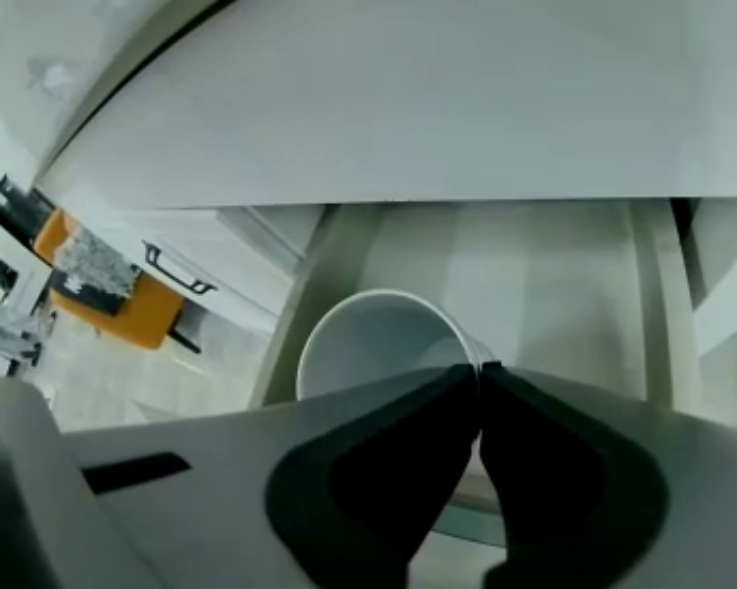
more distant: the spot at pixel column 628, row 121 or the white cup at column 367, row 343 ... The white cup at column 367, row 343
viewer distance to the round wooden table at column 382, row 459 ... Not in view
estimated 3D distance, the spot at pixel column 405, row 238 to the spot at pixel column 718, row 65 ... 26.3cm
more distant: the spot at pixel column 615, row 309 or the spot at pixel column 693, row 93 ... The spot at pixel column 615, row 309
open drawer (x, y) ... column 545, row 255
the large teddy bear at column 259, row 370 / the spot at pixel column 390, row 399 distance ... No large teddy bear in this image
